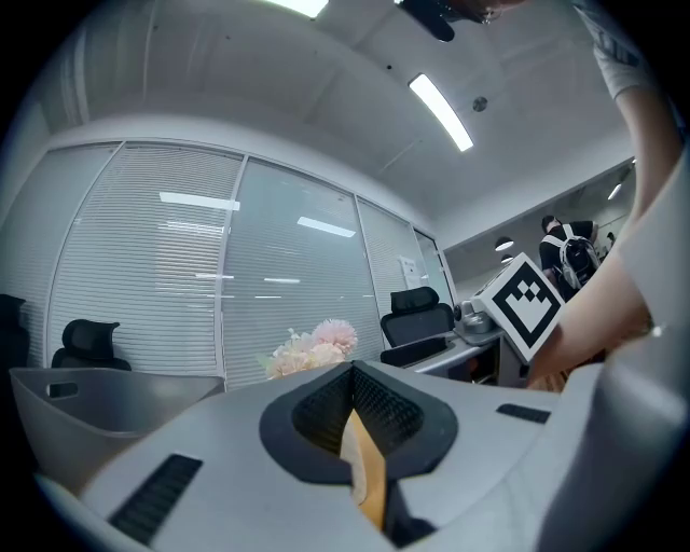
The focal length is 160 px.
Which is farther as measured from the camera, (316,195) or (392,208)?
(392,208)

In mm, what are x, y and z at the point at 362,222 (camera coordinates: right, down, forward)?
(146, -532, 1540)

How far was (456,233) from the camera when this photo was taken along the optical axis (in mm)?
2627

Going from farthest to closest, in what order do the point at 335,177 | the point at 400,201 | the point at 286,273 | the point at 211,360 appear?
1. the point at 400,201
2. the point at 335,177
3. the point at 286,273
4. the point at 211,360

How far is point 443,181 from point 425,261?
1.978 m

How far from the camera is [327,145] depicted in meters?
1.702

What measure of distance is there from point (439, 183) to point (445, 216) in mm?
722

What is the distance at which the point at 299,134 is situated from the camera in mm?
1464

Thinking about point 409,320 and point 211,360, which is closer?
point 211,360

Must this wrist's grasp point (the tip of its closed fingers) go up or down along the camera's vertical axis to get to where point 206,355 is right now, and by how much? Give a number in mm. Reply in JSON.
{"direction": "down", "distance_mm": 304}

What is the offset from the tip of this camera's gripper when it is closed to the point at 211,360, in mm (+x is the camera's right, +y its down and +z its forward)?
(-628, 330, 456)

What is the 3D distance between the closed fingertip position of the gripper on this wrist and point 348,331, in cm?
9.4

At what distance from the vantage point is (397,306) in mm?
1010

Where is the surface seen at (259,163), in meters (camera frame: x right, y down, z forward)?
(-0.704, -0.906, 1.047)

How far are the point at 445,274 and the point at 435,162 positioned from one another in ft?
6.692

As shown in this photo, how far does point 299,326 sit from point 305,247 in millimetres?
514

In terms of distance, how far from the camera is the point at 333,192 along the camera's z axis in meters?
1.448

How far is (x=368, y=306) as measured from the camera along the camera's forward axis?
48.26 inches

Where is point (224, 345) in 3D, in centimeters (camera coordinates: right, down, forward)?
(-57.5, 32.2, 62.2)

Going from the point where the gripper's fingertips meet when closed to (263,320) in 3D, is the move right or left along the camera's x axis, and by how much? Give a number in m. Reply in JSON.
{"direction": "left", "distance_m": 0.443}

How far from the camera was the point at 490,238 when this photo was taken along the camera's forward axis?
10.724ft

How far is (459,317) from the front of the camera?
0.149m

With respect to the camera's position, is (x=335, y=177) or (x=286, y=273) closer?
(x=286, y=273)

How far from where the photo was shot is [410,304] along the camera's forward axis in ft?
3.397

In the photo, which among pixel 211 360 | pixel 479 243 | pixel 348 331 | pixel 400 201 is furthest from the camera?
pixel 479 243

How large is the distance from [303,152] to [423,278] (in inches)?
77.30

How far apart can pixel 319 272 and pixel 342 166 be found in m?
1.429
